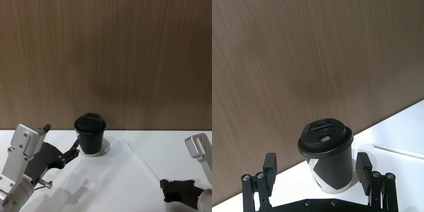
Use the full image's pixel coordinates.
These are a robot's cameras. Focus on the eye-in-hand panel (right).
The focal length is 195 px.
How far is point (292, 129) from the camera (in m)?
0.40
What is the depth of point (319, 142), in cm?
28.4
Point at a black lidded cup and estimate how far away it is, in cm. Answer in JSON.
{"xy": [330, 163], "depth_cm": 28.7}
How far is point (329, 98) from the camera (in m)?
0.41
